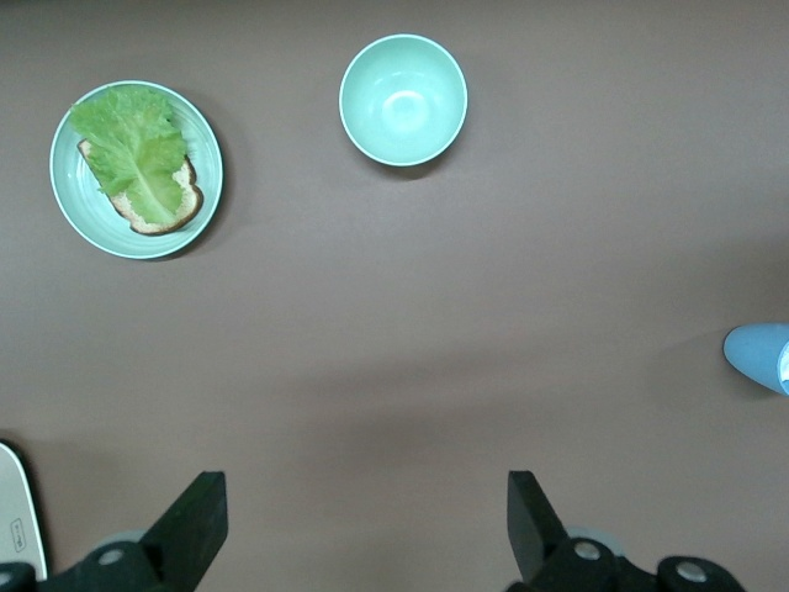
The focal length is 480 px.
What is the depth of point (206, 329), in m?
0.576
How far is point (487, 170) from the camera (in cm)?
55.0
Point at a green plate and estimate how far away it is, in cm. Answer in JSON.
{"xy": [86, 206], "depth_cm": 55.3}
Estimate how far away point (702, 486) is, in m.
0.581
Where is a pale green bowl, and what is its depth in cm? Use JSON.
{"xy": [403, 95], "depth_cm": 53.2}
